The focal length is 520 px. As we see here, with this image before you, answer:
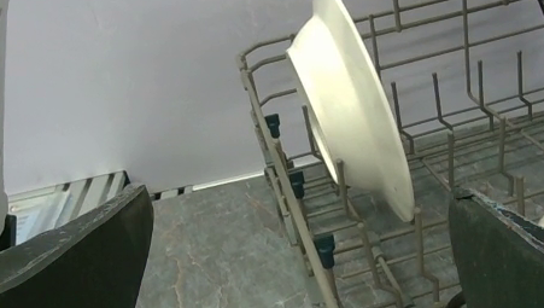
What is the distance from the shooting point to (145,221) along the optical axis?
146mm

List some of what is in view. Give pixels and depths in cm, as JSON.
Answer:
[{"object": "white plate", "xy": [350, 105], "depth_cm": 34.5}]

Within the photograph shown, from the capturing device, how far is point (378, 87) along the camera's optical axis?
31.8 cm

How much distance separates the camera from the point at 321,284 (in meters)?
0.219

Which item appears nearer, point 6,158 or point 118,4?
point 118,4

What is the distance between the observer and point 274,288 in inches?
17.91

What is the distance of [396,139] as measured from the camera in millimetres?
325

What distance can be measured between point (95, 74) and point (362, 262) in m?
0.389

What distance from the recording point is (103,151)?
682mm

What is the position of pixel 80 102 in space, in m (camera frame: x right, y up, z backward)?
(-0.232, 0.064, -0.648)

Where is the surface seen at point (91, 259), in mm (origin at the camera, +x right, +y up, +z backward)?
(-37, -21, -109)

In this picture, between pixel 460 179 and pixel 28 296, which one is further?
pixel 460 179

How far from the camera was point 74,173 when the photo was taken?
0.694 m

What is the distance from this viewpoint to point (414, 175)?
54.9 centimetres

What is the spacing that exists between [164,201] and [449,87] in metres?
0.363

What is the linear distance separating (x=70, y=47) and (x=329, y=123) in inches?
15.28

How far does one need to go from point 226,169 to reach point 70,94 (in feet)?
0.699

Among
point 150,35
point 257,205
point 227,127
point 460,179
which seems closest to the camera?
point 460,179
